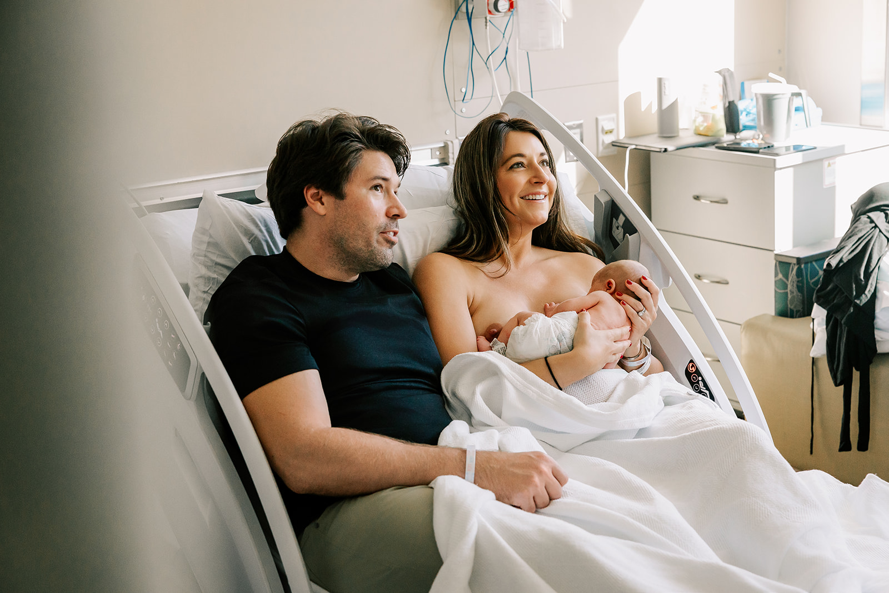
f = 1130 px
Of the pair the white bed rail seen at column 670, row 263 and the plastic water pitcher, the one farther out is the plastic water pitcher.
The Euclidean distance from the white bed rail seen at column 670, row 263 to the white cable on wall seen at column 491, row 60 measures 1.21 m.
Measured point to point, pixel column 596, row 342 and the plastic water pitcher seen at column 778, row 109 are 1.42 m apart.
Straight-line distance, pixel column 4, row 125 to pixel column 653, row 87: 3.07 m.
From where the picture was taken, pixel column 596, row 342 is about 2.57 m away.
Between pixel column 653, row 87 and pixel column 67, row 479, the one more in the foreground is pixel column 67, row 479.
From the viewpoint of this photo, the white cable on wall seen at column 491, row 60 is 3.63 m away.
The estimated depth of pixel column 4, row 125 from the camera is 1.20 m.
